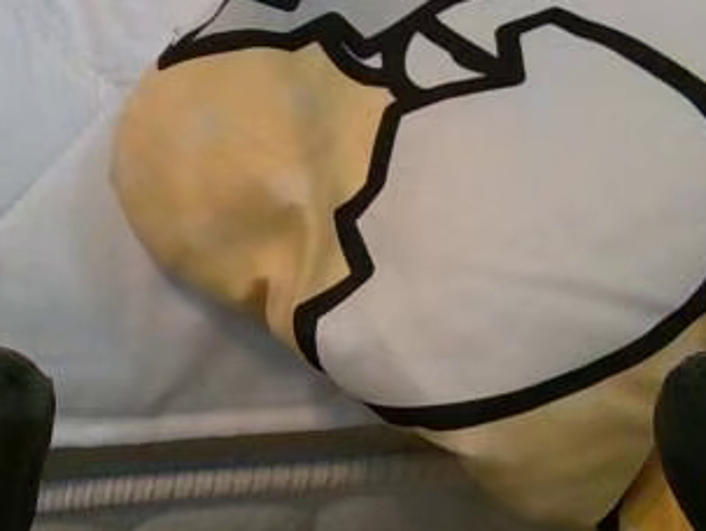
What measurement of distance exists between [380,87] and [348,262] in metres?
0.053

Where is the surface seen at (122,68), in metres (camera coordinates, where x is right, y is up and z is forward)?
(-0.070, 0.059, 0.282)

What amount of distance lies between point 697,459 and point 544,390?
127 millimetres

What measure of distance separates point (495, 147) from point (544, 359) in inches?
2.21

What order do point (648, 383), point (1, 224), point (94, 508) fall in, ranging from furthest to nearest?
point (94, 508), point (1, 224), point (648, 383)

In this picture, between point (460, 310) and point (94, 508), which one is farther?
point (94, 508)

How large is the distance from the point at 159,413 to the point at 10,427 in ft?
0.672

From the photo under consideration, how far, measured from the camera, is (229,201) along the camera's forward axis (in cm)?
24.7

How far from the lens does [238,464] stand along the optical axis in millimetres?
316

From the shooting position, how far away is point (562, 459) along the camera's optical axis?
231mm

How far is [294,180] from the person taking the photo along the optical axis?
24.5cm

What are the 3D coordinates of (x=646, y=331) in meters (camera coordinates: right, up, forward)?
(0.068, -0.016, 0.223)

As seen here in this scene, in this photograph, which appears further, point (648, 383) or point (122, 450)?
point (122, 450)

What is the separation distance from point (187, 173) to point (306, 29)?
53mm

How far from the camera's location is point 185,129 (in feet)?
0.824

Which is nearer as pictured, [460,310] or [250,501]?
[460,310]

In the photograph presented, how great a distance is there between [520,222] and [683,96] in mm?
51

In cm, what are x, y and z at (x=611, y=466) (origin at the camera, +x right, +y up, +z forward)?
(6.5, -5.1, 23.9)

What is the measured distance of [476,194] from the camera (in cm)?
23.7

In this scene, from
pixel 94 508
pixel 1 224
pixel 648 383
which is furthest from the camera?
pixel 94 508

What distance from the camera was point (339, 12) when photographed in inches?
10.56

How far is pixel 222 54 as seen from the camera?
0.830ft

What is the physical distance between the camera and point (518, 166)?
23.8cm
